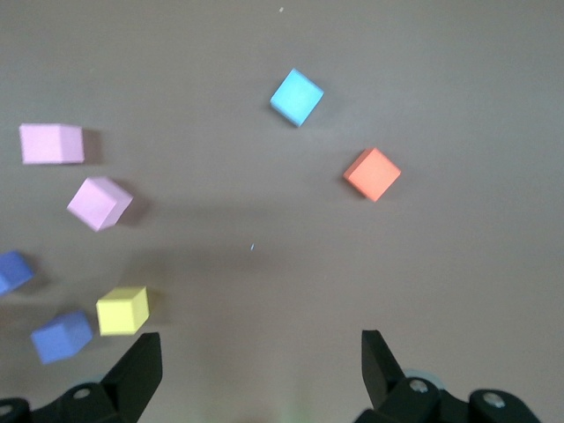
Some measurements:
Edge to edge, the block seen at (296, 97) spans 6.1 cm.
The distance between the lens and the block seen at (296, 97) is 52.7 cm.
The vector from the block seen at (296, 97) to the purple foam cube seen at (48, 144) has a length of 40.3 cm.
